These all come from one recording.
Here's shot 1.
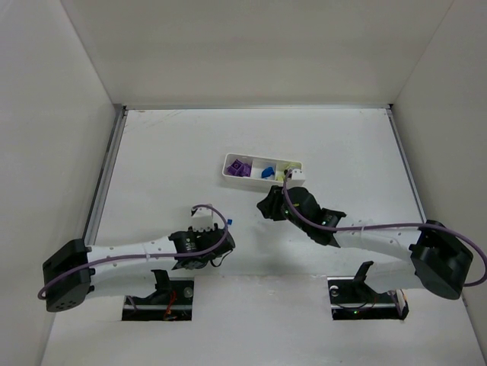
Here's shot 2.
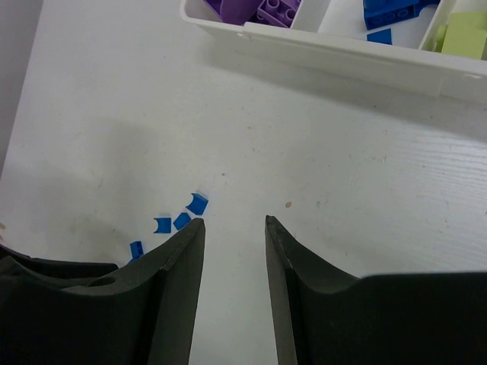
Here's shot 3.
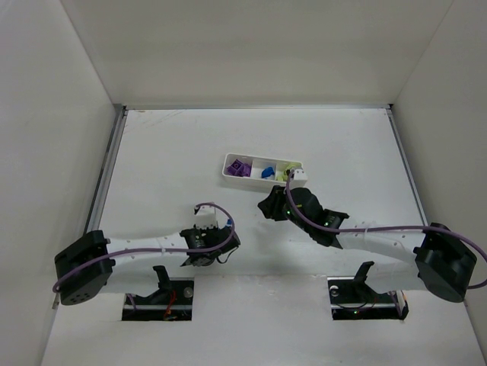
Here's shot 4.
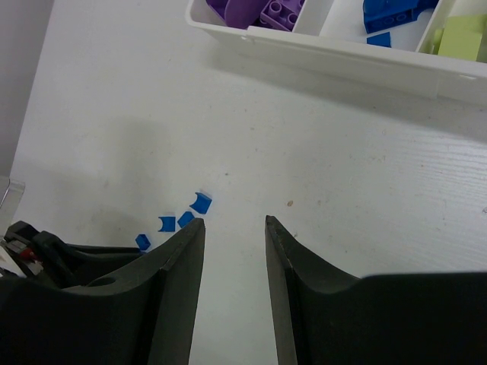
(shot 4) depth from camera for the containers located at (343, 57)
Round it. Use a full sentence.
Along the camera's viewing axis, the containers located at (343, 57) are 7 inches out.
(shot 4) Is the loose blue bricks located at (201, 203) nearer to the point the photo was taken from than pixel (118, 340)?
No.
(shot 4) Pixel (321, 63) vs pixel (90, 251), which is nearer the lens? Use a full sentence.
When pixel (321, 63) and pixel (90, 251) are compared by distance to the camera, the closer is pixel (321, 63).
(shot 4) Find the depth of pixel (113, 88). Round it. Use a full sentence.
The scene depth at pixel (113, 88) is 16 inches.
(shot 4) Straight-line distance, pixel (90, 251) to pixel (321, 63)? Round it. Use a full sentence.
distance from pixel (90, 251) to pixel (321, 63) is roughly 10 inches
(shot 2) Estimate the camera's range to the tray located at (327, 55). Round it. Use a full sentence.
The tray located at (327, 55) lies at roughly 8 inches from the camera.
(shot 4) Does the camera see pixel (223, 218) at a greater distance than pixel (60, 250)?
Yes.
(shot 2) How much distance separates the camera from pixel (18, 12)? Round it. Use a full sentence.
The camera is separated from pixel (18, 12) by 21 inches.
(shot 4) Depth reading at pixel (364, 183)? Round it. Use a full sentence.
Pixel (364, 183) lies at roughly 9 inches from the camera.
